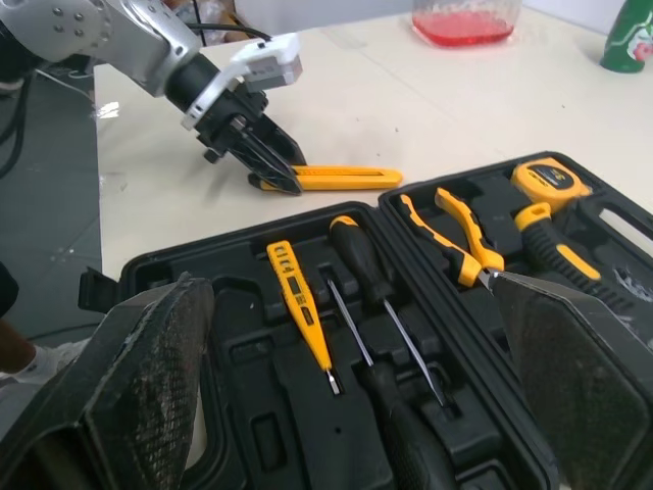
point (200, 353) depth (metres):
0.091
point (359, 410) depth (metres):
0.212
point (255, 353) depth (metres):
0.249
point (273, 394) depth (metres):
0.227
